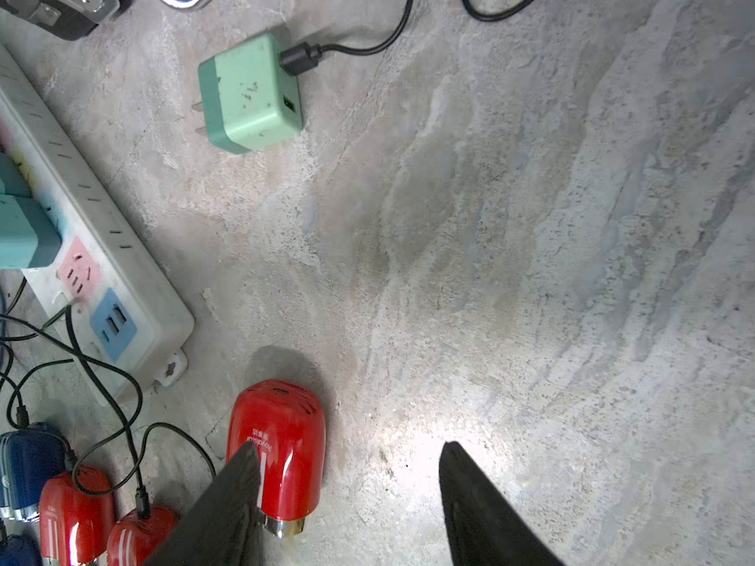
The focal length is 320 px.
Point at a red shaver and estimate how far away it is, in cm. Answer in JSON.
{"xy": [278, 413], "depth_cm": 16.3}
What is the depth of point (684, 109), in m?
0.122
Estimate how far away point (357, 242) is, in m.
0.171
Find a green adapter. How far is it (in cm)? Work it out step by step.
Pixel: (249, 93)
Opposite edges: (203, 113), (296, 78)
Apparent span = sqrt((296 - 203)^2 + (113 - 78)^2) = 99 px
Actual span ≈ 5.2 cm
Distance from the camera = focal length * actual span / apparent span = 320 * 5.2 / 99 = 16.8 cm
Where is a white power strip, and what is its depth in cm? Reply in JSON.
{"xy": [133, 321], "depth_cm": 19.3}
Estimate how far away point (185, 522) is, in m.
0.066
